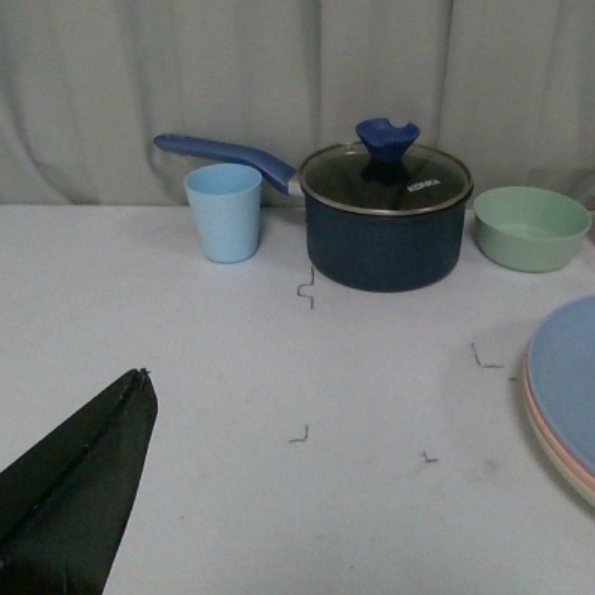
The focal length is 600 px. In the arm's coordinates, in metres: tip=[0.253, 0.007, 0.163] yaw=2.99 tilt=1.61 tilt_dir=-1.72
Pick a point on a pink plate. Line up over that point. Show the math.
Pink plate: pixel (577, 471)
Going straight down, the gripper lands: below the image
Gap right in the image ≈ 0.145 m
Gap up in the image ≈ 0.177 m
Image right, in the arm's axes = (cos(yaw), sin(yaw)) = (cos(2.99), sin(2.99)) = (-0.989, 0.151)
Image up, in the arm's axes = (-sin(yaw), cos(yaw)) = (-0.151, -0.989)
Move = gap right × image right + gap up × image up = 0.145 × (-0.989, 0.151) + 0.177 × (-0.151, -0.989) = (-0.170, -0.153) m
New position = tip + move = (0.253, 0.007) + (-0.170, -0.153) = (0.083, -0.146) m
Length of the move = √((-0.170)² + (-0.153)²) = 0.229 m
Already lined up (within 0.02 m)? 0.229 ≥ 0.02, so no
